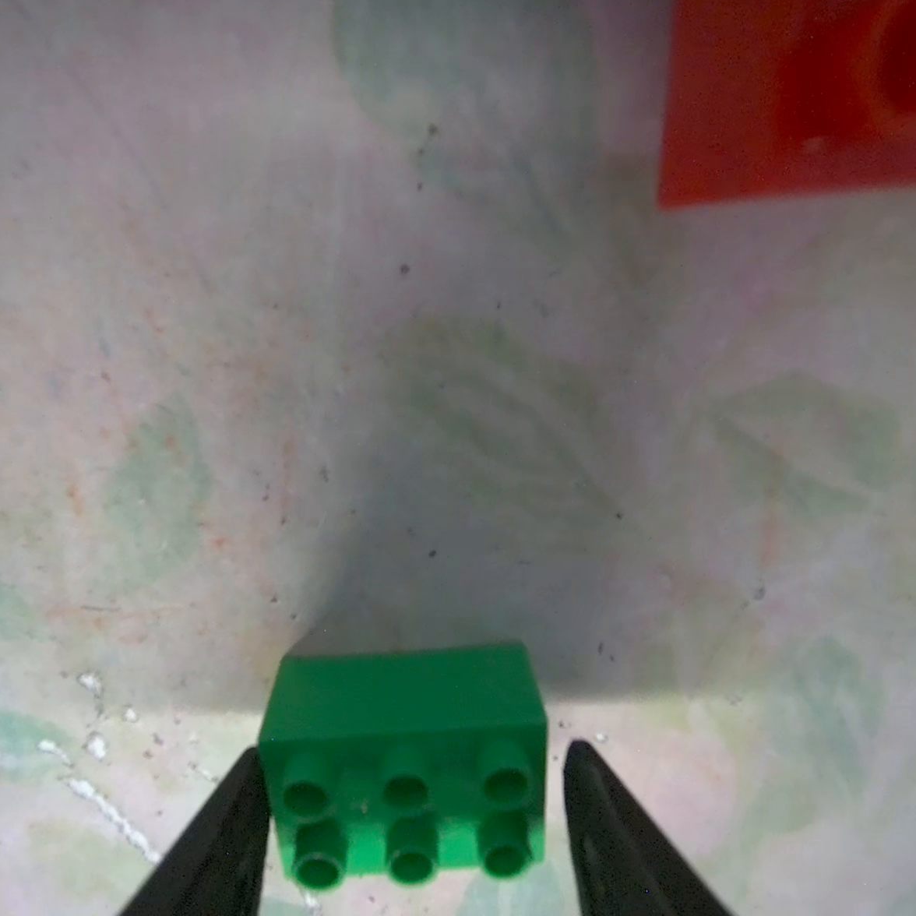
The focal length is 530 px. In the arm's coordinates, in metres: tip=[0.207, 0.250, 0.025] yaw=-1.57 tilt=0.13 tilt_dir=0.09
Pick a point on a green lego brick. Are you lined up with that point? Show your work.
Green lego brick: at (402, 692)
Spot straight below the gripper: (407, 765)
Error right in the picture ≈ -0.001 m
Error up in the picture ≈ 0.013 m
Picture right, in the arm's axes = (cos(yaw), sin(yaw)) = (cos(-1.57), sin(-1.57)) = (0.001, -1.000)
Picture up, in the arm's axes = (-sin(yaw), cos(yaw)) = (1.000, 0.001)
Move = error right × picture right + error up × picture up = -0.001 × (0.001, -1.000) + 0.013 × (1.000, 0.001) = (0.013, 0.001) m
Target = tip + move = (0.207, 0.250) + (0.013, 0.001) = (0.220, 0.251) m
Length of the move = √(0.013² + 0.001²) = 0.013 m
Lined up (within 0.02 m)? 0.013 < 0.02, so yes
